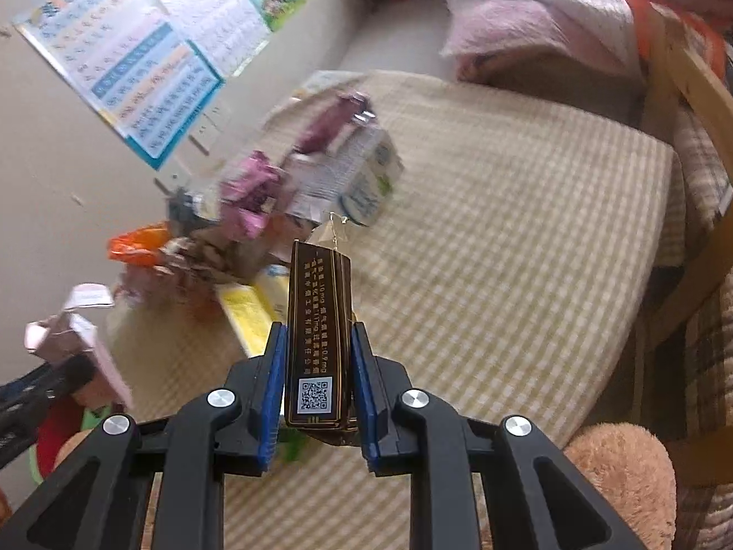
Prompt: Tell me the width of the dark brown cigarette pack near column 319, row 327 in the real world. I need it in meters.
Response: Looks like 0.020m.

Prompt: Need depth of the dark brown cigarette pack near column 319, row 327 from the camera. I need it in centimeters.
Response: It's 11.2cm away.

